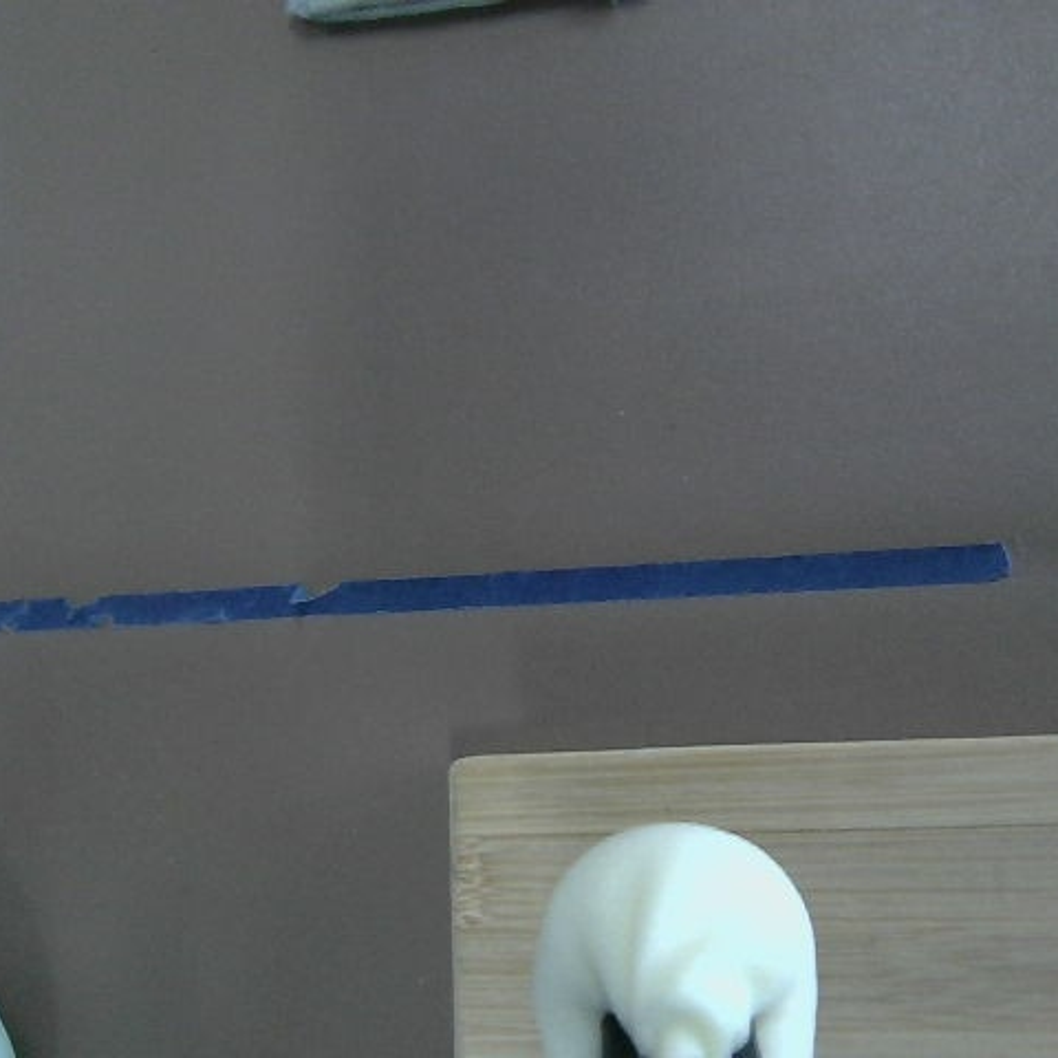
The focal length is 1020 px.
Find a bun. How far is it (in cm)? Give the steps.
Pixel: (677, 937)
Endpoints: (538, 940), (814, 940)
Apparent size = 814 - 538 = 276 px
Actual size ≈ 4.1 cm
Depth = focal length · actual size / apparent size = 1020 · 4.1 / 276 = 15.2 cm
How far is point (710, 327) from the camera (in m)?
0.291
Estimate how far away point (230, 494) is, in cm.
31.4
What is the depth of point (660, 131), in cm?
30.2
